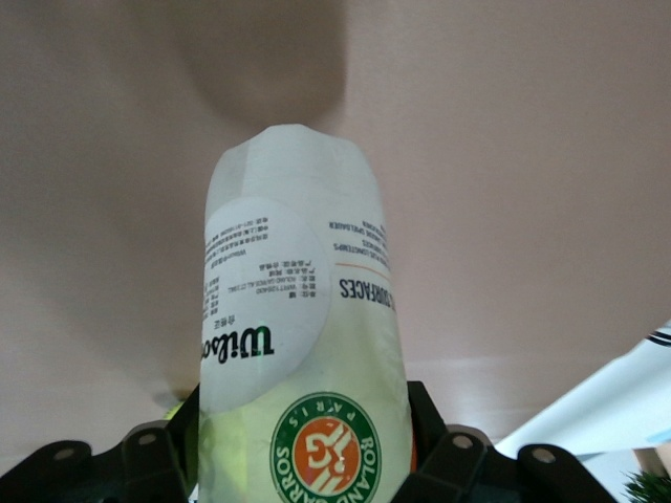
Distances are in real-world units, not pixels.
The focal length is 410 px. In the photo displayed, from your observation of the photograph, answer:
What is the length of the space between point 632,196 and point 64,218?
1.248ft

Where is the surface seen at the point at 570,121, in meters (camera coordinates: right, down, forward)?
(0.132, -0.077, 0.229)

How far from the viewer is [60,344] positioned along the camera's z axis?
0.373 m

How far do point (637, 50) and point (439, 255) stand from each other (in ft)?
0.560

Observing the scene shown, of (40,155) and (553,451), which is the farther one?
(40,155)

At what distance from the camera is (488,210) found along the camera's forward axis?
28.2cm

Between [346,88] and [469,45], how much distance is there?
0.198 ft

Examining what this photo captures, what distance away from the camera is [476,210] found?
28.1 cm

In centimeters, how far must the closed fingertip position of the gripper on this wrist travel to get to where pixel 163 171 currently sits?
15.7

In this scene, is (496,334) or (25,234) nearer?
(25,234)

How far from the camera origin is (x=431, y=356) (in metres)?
0.475

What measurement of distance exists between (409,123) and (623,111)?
0.122m

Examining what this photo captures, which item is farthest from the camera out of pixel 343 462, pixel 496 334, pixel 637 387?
pixel 637 387

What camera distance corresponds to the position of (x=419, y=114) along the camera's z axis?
0.217 m

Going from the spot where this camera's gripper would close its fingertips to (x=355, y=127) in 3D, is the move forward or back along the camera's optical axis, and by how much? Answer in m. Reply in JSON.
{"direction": "forward", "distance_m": 0.055}

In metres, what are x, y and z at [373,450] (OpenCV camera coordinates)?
(0.009, 0.051, 0.106)

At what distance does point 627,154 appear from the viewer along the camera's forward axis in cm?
25.2

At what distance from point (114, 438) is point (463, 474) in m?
0.668

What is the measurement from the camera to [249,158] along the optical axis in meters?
0.139

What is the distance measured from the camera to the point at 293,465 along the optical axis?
0.100 metres

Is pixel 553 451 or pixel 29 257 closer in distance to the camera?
pixel 553 451

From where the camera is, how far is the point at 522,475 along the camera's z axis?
103 mm

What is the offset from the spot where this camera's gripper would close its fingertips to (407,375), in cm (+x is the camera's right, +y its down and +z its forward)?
(9.7, 9.0, 35.2)

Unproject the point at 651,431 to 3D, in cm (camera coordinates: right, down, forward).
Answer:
(74.9, 42.0, 96.6)

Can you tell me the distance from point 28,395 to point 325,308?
1.660 ft

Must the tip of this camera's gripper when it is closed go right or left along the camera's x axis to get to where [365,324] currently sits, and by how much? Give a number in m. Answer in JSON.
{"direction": "right", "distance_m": 0.018}

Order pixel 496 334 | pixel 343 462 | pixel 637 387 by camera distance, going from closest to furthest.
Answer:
1. pixel 343 462
2. pixel 496 334
3. pixel 637 387
